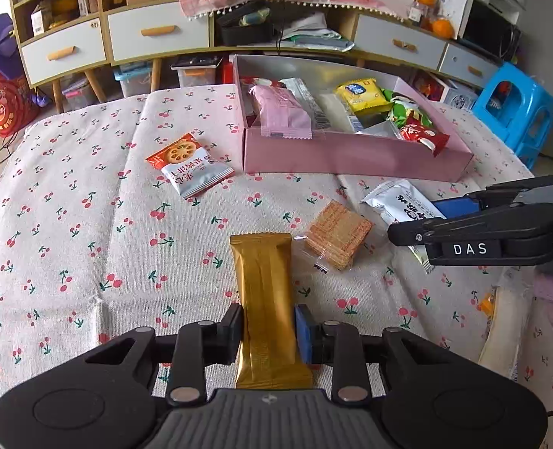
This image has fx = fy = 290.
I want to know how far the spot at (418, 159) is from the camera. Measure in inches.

9.9 inches

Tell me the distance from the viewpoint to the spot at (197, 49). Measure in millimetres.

863 millimetres

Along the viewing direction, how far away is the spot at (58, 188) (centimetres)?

21.5 centimetres

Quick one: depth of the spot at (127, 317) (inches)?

6.0 inches

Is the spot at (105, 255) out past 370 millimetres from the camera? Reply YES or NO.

NO

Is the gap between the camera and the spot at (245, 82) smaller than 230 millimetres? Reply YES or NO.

NO

